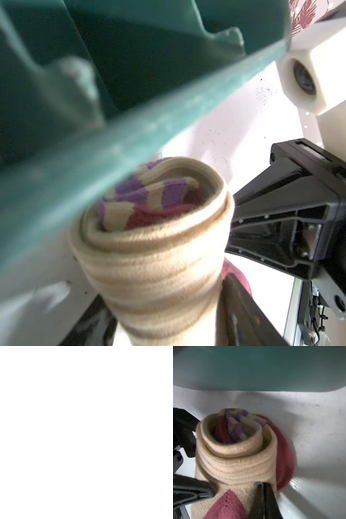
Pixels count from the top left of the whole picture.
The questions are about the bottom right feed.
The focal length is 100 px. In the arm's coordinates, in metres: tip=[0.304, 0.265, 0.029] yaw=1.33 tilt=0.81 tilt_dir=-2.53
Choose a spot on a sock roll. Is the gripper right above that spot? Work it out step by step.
Sock roll: pixel (237, 453)
Where the gripper would land: (263, 486)
Gap right in the image ≈ -0.001 m
Gap up in the image ≈ 0.034 m
Image right, in the arm's axes = (cos(yaw), sin(yaw)) = (cos(1.33), sin(1.33)) = (0.238, 0.971)
Image up, in the arm's axes = (-sin(yaw), cos(yaw)) = (-0.971, 0.238)
Move = gap right × image right + gap up × image up = -0.001 × (0.238, 0.971) + 0.034 × (-0.971, 0.238) = (-0.033, 0.007) m
Target = tip + move = (0.304, 0.265) + (-0.033, 0.007) = (0.271, 0.272) m
Distance to move = √((-0.033)² + 0.007²) = 0.034 m
Lined up (within 0.02 m)? 0.034 ≥ 0.02, so no
